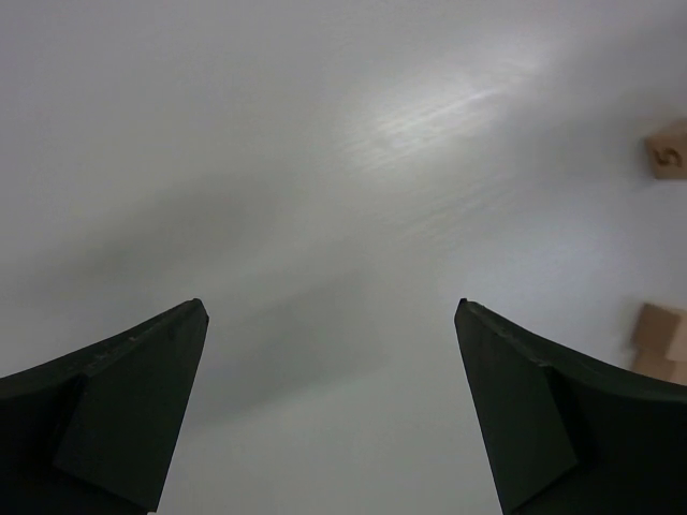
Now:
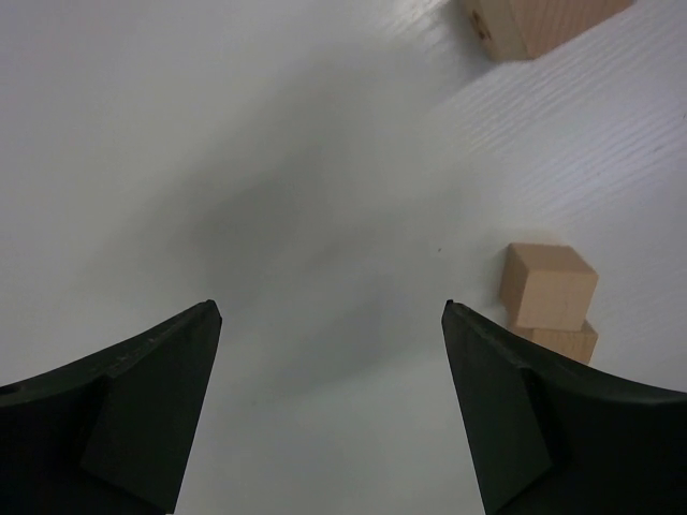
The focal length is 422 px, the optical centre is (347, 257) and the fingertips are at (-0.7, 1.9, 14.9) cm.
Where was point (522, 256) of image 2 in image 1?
[666, 309]
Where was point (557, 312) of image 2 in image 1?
out of view
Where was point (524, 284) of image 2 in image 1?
[674, 330]
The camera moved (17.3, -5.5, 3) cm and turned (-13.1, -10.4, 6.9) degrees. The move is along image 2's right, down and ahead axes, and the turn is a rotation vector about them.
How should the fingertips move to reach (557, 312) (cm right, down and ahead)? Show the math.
In image 1: out of view, so can't triangulate
Depth by eye ≈ 18.2 cm
Right of the camera = (x - centre x) · depth / focal length = (557 - 347) · 18.2 / 422 = 9.1 cm
Down from the camera = (y - centre y) · depth / focal length = (312 - 257) · 18.2 / 422 = 2.4 cm
From the fingertips = (right, down, depth) - fingertips = (9.1, 2.4, 18.2) - (-0.7, 1.9, 14.9) = (9.8, 0.5, 3.3) cm
Between the fingers? no
